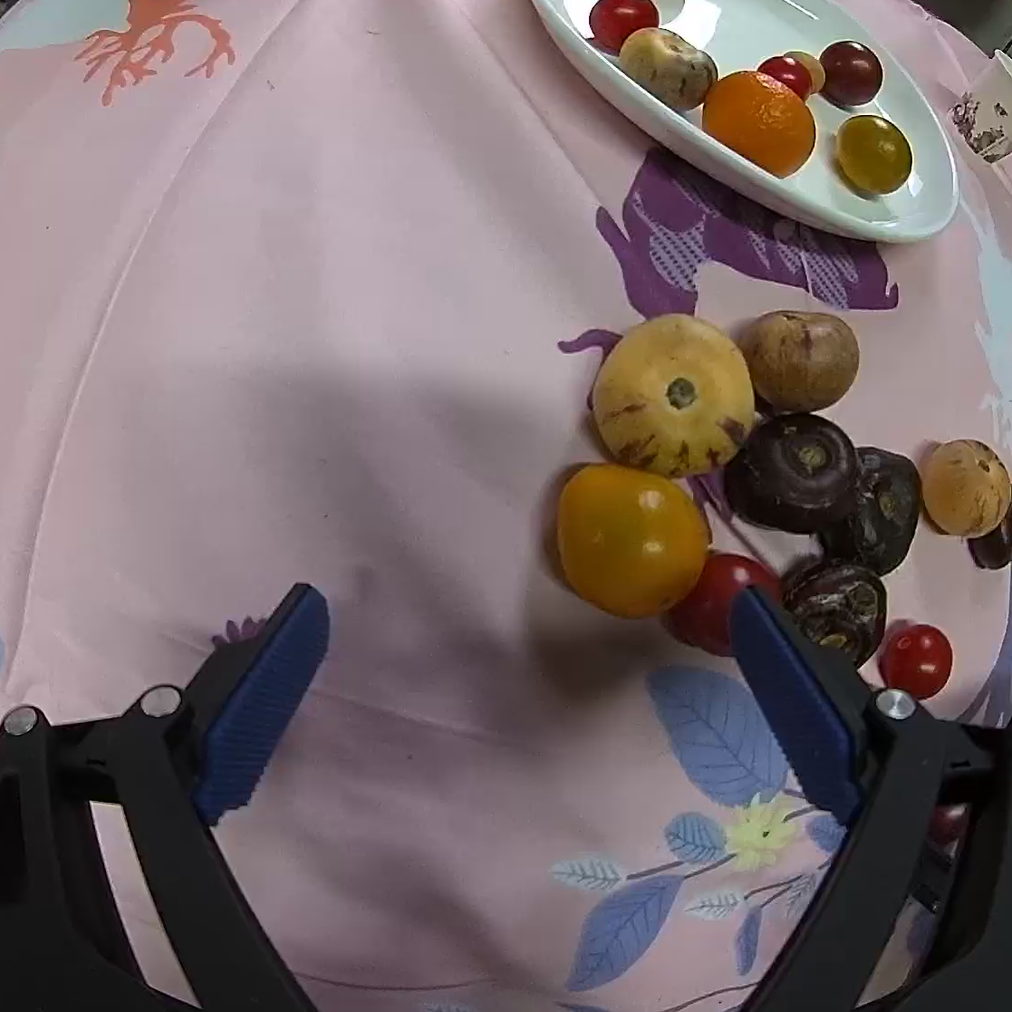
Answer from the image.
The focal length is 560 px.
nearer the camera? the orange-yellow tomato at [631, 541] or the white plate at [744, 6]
The orange-yellow tomato
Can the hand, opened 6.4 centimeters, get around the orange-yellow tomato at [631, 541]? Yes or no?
Yes
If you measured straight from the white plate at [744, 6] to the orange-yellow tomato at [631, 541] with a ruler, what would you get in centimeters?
Roughly 33.5 centimeters
